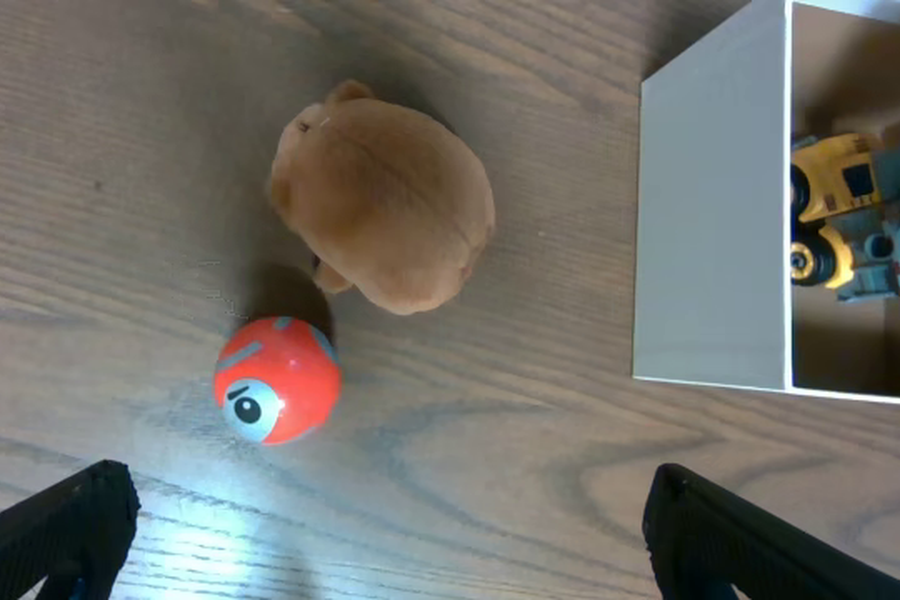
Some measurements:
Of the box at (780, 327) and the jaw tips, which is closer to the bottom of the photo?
the jaw tips
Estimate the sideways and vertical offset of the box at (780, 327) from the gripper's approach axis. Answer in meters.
right by 0.165, down by 0.035
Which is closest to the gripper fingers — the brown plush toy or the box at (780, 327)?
brown plush toy
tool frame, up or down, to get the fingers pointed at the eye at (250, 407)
down
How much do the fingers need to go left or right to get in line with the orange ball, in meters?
left by 0.044
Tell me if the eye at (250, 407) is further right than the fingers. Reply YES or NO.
NO
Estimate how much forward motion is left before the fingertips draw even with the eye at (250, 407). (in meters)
0.115
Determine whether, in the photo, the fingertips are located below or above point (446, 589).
above
